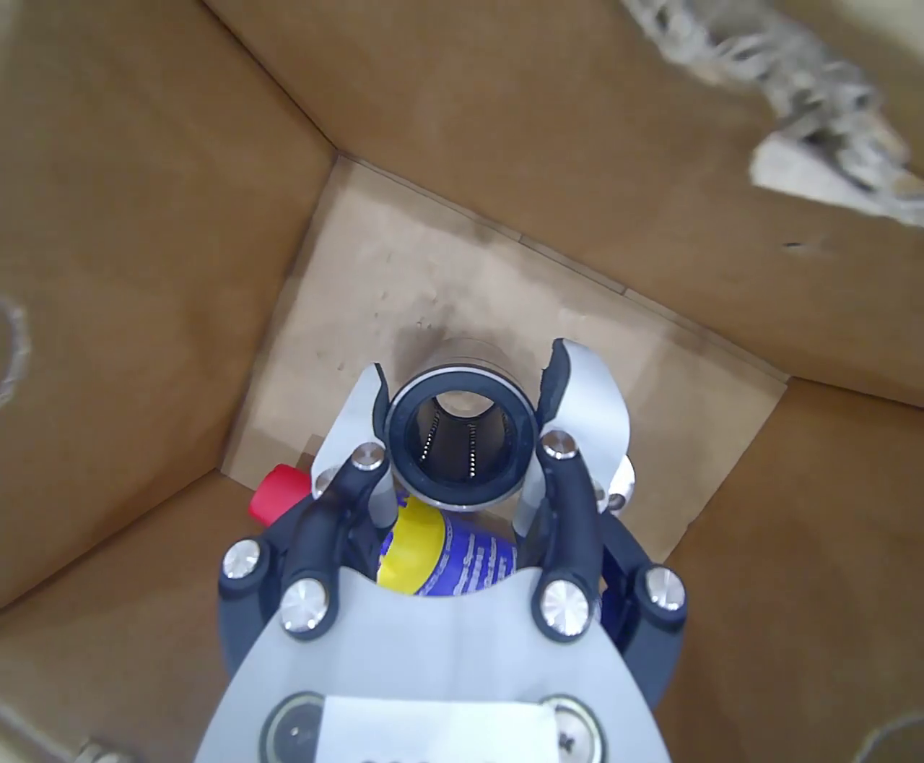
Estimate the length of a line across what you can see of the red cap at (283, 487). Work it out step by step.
True size: about 3.5 cm
Endpoints: (250, 514), (303, 472)
Apparent size = sqrt((303 - 250)^2 + (514 - 472)^2) = 68 px
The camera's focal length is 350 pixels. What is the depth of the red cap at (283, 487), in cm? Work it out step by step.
Distance = focal length * true size / apparent size = 350 * 3.5 / 68 = 18.0 cm
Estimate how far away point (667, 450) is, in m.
0.201
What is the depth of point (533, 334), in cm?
19.6
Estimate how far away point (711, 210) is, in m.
0.082
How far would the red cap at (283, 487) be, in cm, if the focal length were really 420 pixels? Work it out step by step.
Distance = focal length * true size / apparent size = 420 * 3.5 / 68 = 21.6 cm
